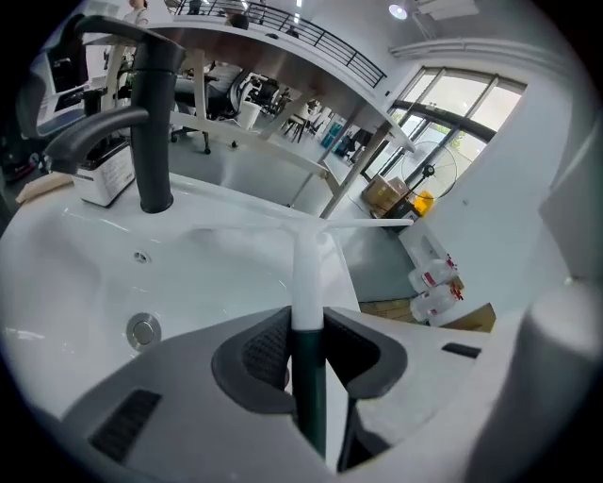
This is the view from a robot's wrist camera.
Q1. whats closer to the camera the spot at column 213, row 144 or the squeegee at column 307, row 279
A1. The nearer one is the squeegee at column 307, row 279.

Q2. whats closer to the camera the spot at column 240, row 304 or the spot at column 313, row 298
A2. The nearer one is the spot at column 313, row 298.

Q3. whats closer to the camera the spot at column 400, row 302 or the spot at column 312, row 270
A3. The nearer one is the spot at column 312, row 270.

Q4. whats closer to the camera the spot at column 204, row 207 or the spot at column 177, row 307
A4. The nearer one is the spot at column 177, row 307.

Q5. how far is the squeegee at column 307, row 279 from the spot at column 213, row 144 in real life
No need to be exact.
A5. It's about 1693 millimeters.

